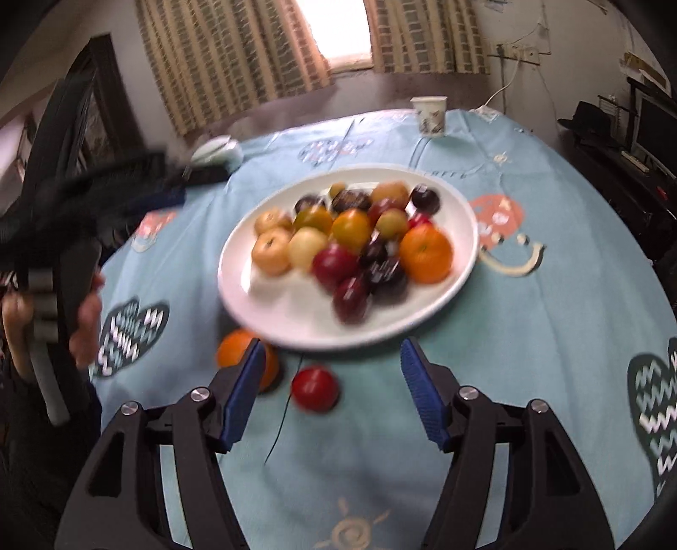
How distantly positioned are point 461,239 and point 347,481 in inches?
8.22

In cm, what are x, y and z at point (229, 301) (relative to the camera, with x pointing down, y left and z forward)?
(2.1, 8.9, 20.8)

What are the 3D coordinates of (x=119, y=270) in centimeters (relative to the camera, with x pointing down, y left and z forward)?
(-1.2, 39.9, 35.8)

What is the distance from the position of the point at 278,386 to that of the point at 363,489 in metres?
0.10

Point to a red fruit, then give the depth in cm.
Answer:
(315, 389), 15.0 cm

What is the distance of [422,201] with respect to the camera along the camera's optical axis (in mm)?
253

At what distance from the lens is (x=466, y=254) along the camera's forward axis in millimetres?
186

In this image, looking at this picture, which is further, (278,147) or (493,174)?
(278,147)

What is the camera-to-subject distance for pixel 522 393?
12.7 centimetres

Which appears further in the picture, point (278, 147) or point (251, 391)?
point (278, 147)

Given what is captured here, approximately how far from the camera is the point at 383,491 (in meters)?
0.11

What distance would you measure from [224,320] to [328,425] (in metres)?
0.15

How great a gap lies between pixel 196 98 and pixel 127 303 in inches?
45.34

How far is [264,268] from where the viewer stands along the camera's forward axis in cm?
24.3

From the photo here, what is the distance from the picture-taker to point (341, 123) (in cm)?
60.0

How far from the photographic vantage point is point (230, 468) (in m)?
0.14

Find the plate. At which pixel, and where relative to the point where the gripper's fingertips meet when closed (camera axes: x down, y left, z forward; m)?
(275, 305), offset (-0.011, 0.054, 0.099)

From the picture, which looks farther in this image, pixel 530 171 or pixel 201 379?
pixel 530 171

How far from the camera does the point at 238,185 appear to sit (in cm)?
47.7
